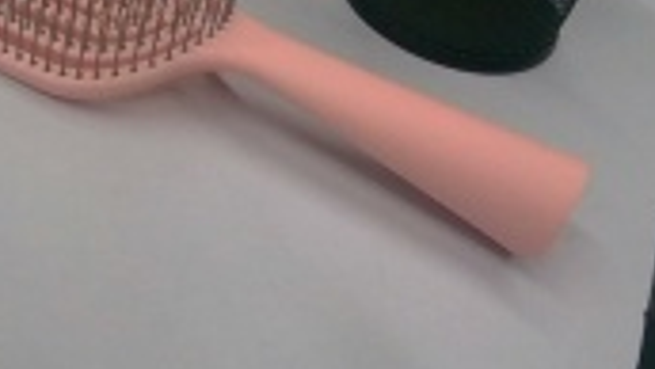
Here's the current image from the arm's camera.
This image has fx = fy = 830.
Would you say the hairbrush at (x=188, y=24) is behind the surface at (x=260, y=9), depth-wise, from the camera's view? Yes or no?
no
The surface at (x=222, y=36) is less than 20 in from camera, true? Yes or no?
yes
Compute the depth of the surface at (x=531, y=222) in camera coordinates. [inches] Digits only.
8.6
